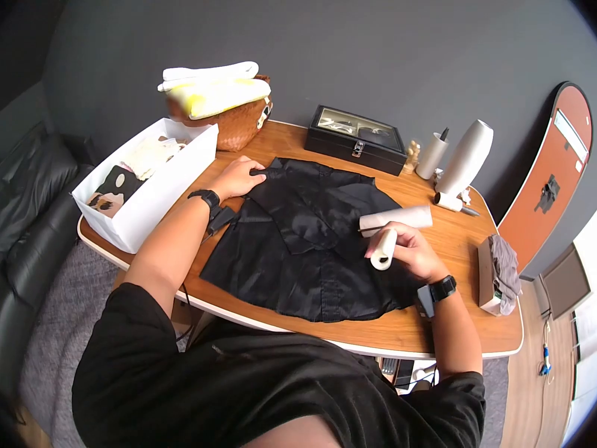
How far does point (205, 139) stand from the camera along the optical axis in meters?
0.530

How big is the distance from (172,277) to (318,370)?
0.870ft

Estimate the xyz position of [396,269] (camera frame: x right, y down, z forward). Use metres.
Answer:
(0.203, 0.095, 0.439)

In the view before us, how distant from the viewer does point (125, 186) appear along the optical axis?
414 millimetres

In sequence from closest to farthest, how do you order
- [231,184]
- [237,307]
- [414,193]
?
1. [237,307]
2. [231,184]
3. [414,193]

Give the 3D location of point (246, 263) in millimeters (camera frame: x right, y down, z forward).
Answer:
(-98, 75, 422)

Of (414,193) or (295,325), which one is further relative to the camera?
(414,193)

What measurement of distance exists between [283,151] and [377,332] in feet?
1.802

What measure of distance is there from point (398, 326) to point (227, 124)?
0.648 m

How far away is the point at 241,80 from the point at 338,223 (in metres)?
0.433

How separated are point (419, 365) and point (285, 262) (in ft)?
2.754

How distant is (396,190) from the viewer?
63.2 cm

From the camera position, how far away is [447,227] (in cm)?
58.3

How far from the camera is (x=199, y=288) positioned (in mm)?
372

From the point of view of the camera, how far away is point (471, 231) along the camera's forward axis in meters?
0.592

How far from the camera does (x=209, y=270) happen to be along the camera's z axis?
402mm

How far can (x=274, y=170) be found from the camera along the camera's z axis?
600 millimetres

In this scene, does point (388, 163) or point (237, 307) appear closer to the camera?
point (237, 307)

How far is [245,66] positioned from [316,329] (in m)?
0.646

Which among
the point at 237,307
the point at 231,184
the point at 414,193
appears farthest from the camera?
the point at 414,193

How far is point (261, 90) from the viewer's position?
517 millimetres

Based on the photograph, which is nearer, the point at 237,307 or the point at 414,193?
the point at 237,307

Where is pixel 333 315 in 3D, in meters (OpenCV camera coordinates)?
(0.062, 0.165, 0.385)
